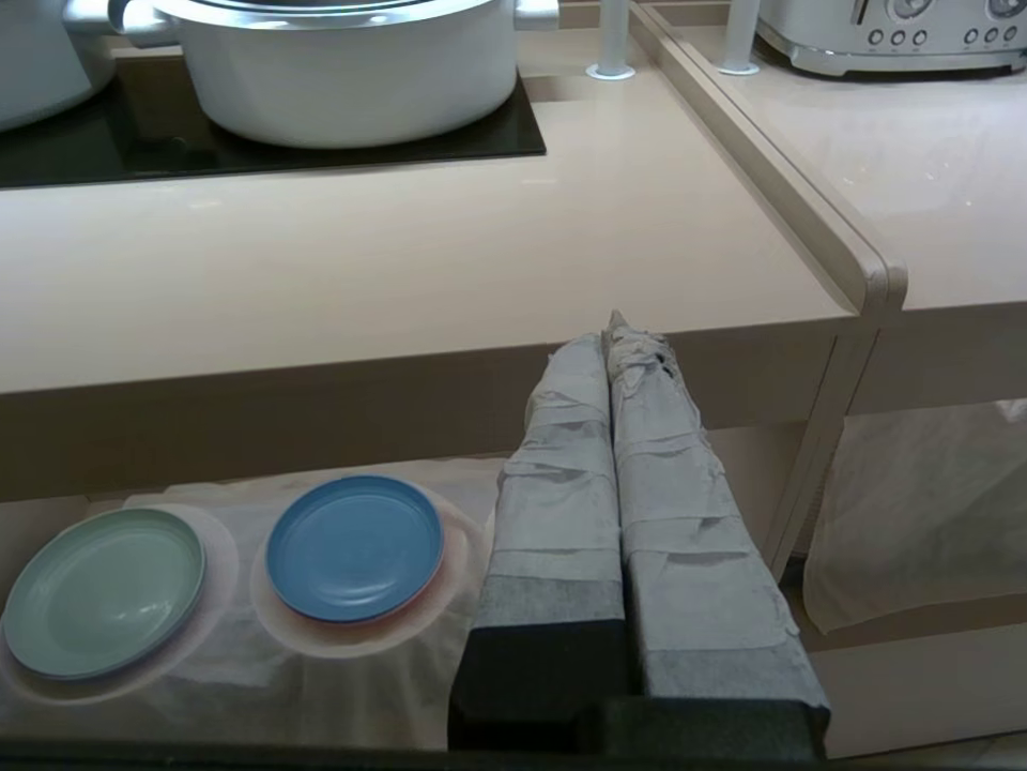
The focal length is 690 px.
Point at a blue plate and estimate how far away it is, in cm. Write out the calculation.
Pixel: (354, 547)
Opposite edges: (269, 577), (439, 521)
Size in the image = √((439 − 269)² + (577 − 521)²) = 179 px
True size ≈ 18.9 cm
Distance from the camera = focal length × true size ÷ size in the image = 690 × 18.9 ÷ 179 = 72.9 cm
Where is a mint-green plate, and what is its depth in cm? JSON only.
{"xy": [106, 587], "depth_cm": 74.2}
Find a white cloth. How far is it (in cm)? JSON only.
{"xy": [996, 499], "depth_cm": 77.4}
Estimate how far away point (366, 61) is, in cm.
55.0
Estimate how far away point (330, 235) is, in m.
0.503
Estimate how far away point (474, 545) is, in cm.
78.0
